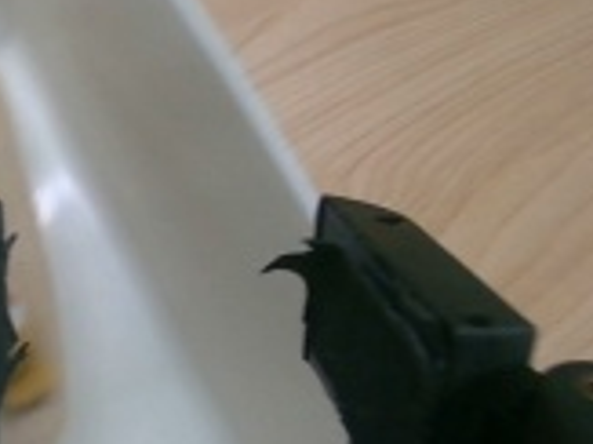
pixel (572, 434) observed depth (centimeters): 7.3
line length pixel (60, 282) to pixel (358, 107) (centimeters): 13.7
pixel (529, 194) camera range (centimeters): 32.7
proximity winner pixel (358, 107) vs pixel (121, 252): pixel (121, 252)
farther from camera (pixel (60, 282) vs pixel (394, 187)): pixel (394, 187)
viewer distance to pixel (150, 351) (centimeters): 24.4
pixel (572, 434) to pixel (121, 252) straight line (centimeters): 19.7
